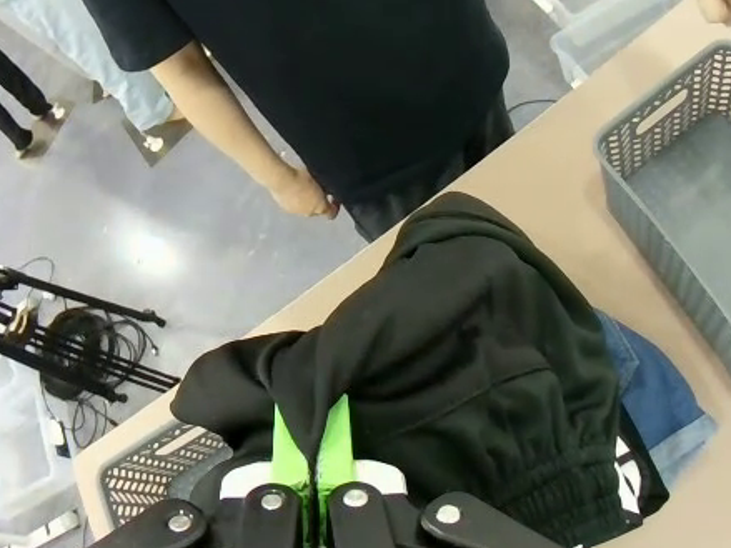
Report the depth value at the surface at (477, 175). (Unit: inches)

29.1

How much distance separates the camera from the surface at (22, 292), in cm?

226.1

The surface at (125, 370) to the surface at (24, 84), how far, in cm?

178.2

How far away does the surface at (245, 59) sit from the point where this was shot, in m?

0.666

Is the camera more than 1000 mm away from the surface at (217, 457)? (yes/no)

No.

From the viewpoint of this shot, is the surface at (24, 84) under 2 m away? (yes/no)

No.

